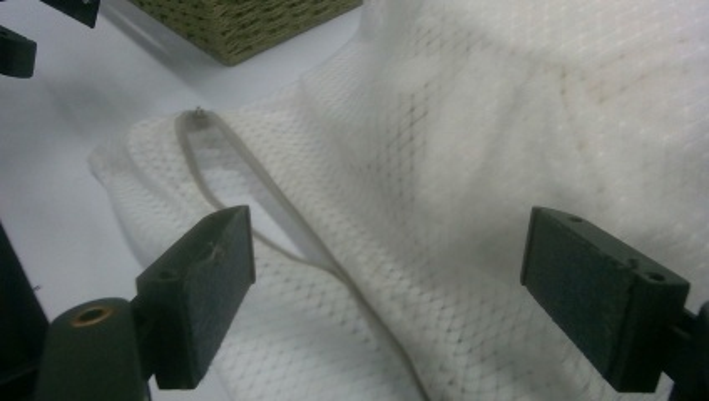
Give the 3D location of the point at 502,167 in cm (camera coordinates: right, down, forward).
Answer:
(6.2, -1.3, 15.1)

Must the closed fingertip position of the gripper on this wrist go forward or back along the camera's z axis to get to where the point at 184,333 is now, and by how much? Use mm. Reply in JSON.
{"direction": "back", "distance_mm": 47}

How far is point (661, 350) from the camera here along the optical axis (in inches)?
2.60

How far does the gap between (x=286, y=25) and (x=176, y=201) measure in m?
0.202

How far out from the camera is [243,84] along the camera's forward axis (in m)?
0.314

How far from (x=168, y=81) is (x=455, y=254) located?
28.9 cm

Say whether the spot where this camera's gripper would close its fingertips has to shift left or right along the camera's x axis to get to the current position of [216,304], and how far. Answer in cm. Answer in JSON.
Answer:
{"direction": "left", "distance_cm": 3.8}

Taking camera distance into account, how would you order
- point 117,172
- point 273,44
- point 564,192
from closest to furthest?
point 564,192 → point 117,172 → point 273,44

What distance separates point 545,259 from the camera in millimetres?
90

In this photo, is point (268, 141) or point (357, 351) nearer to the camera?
point (357, 351)

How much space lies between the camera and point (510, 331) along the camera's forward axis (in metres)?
0.160

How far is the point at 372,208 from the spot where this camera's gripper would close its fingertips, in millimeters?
88

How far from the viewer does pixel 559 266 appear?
0.278 feet

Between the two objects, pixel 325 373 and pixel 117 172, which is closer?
pixel 325 373

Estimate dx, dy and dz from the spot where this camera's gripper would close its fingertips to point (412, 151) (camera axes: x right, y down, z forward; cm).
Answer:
(1.9, -3.0, 6.0)

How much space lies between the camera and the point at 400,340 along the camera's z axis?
174 millimetres

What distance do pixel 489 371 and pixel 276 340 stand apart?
101 mm

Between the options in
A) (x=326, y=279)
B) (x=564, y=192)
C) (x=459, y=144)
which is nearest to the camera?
(x=564, y=192)

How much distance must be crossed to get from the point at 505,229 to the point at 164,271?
0.423 ft

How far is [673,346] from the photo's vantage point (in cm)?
6.4

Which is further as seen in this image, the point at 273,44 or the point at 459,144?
the point at 273,44

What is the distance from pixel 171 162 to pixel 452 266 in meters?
0.189

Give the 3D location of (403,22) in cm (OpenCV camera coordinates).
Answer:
(2.5, -9.0, 18.3)

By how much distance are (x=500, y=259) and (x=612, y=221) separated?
4.4 centimetres

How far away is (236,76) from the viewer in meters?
0.321

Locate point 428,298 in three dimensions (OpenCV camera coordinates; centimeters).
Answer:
(3.7, 4.9, 18.0)

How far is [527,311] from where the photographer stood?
0.155 metres
